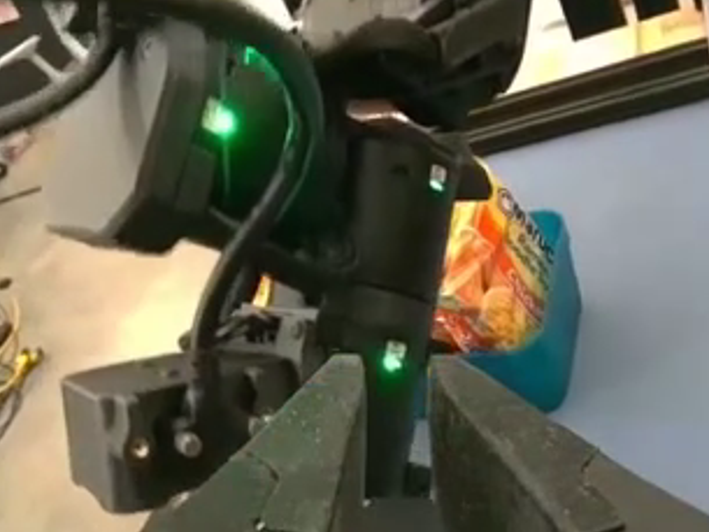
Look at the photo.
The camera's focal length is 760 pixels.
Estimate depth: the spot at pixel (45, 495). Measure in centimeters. Approximately 209.8 cm.
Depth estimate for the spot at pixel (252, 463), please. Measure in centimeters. The spot at pixel (252, 463) sits about 7.2 cm away.
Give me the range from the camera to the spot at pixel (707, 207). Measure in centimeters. Roughly 53.2 cm.
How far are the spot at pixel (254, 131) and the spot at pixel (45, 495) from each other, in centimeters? About 219.4 cm, straight-line.
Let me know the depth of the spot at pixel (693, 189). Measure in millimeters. Roughly 553 mm.
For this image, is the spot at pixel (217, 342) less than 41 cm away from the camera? Yes
